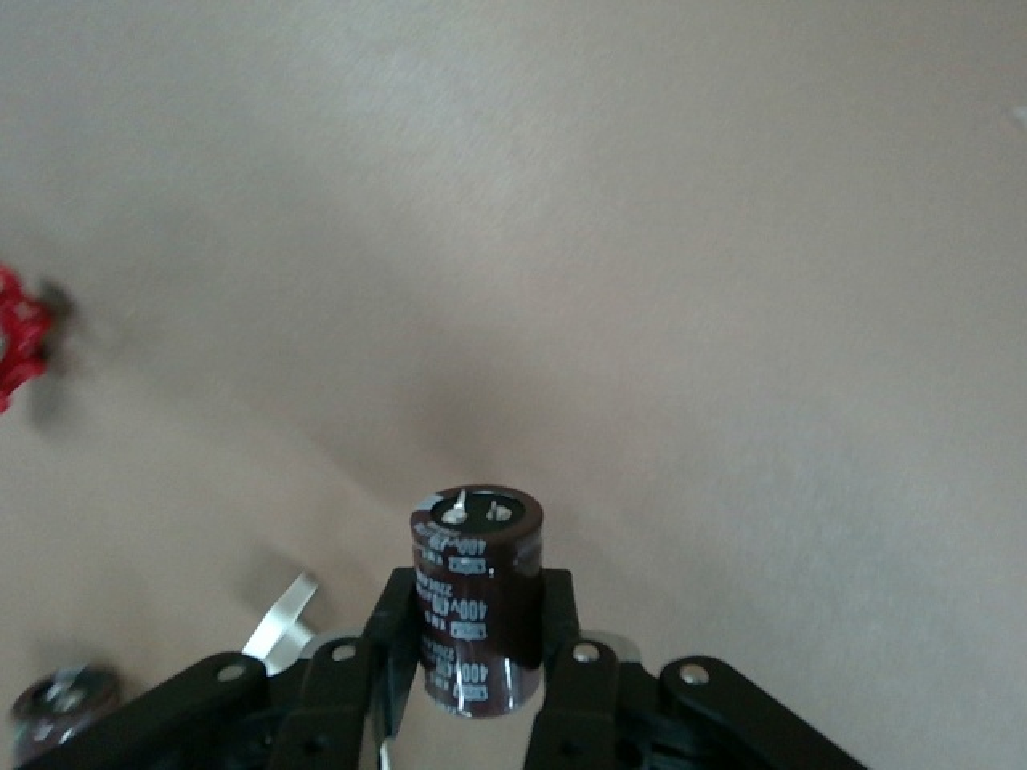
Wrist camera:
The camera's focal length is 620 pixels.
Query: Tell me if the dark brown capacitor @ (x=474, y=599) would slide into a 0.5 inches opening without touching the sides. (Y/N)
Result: N
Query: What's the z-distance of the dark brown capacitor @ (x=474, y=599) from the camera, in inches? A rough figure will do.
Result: That's 5 inches.
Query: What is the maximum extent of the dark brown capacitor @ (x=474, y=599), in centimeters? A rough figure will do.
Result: 5 centimeters end to end.
